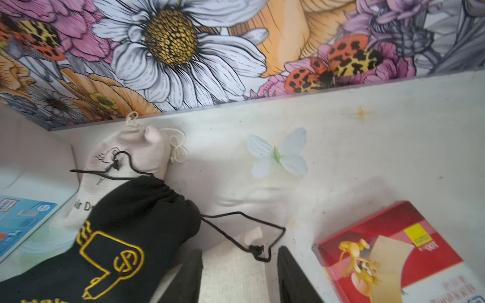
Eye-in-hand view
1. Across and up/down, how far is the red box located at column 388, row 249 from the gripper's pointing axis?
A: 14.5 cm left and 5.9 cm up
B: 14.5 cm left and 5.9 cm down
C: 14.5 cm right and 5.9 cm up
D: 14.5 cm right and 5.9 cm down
D: 14.5 cm right and 5.9 cm down
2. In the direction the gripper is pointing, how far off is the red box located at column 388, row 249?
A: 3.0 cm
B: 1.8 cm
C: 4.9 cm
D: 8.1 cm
C: 4.9 cm
